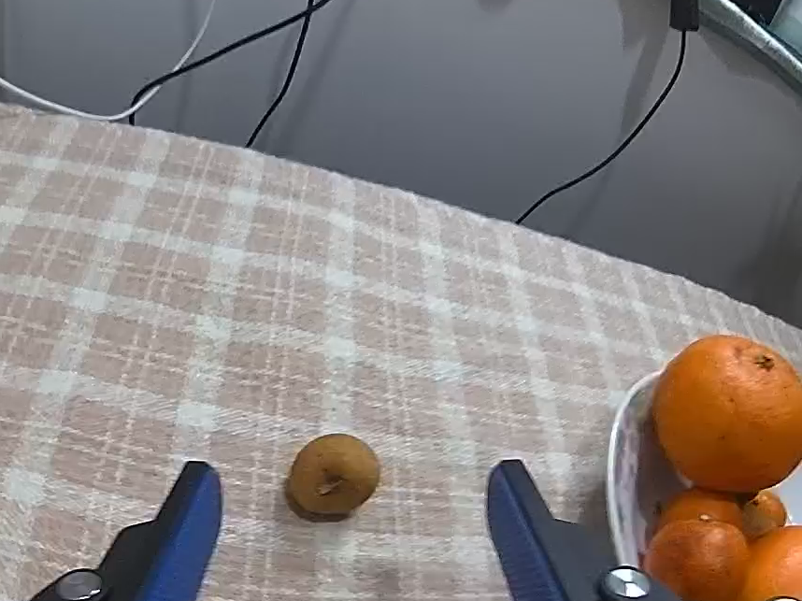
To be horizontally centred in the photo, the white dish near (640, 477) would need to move left.
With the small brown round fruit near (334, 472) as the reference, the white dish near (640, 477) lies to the right in the picture.
